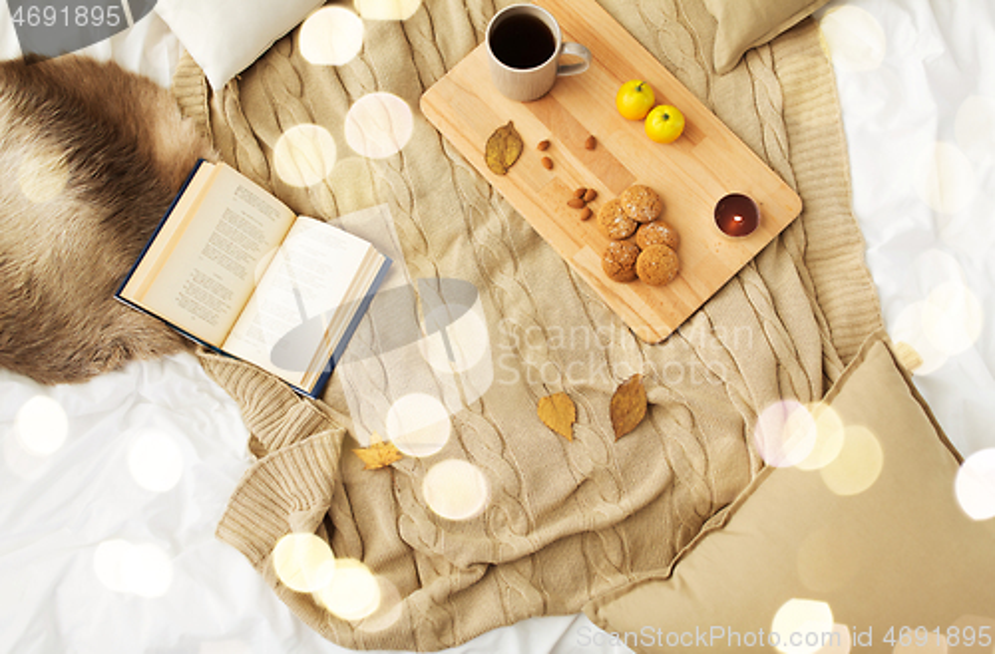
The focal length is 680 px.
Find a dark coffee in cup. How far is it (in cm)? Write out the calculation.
Pixel: (522, 42)
Endpoints: (492, 38), (554, 44)
Size in pixels = √((554 - 492)² + (44 - 38)²) = 62 px
Actual size ≈ 6.8 cm
Distance = focal length × actual size / size in pixels = 680 × 6.8 / 62 = 74.6 cm
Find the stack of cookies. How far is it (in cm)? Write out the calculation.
Pixel: (645, 241)
Endpoints: (625, 189), (653, 285)
Size in pixels = √((653 - 625)² + (285 - 189)²) = 100 px
Actual size ≈ 11.0 cm
Distance = focal length × actual size / size in pixels = 680 × 11.0 / 100 = 74.8 cm
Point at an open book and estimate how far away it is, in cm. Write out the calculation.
Pixel: (255, 277)
Endpoints: (156, 233), (357, 323)
Size in pixels = √((357 - 156)² + (323 - 233)²) = 220 px
Actual size ≈ 25.8 cm
Distance = focal length × actual size / size in pixels = 680 × 25.8 / 220 = 79.7 cm
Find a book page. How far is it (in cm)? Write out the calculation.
Pixel: (211, 257)
Endpoints: (166, 319), (259, 187)
Size in pixels = √((259 - 166)² + (319 - 187)²) = 161 px
Actual size ≈ 18.6 cm
Distance = focal length × actual size / size in pixels = 680 × 18.6 / 161 = 78.6 cm
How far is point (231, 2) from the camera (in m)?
0.799
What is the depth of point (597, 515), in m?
0.769
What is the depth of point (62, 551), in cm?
75.7
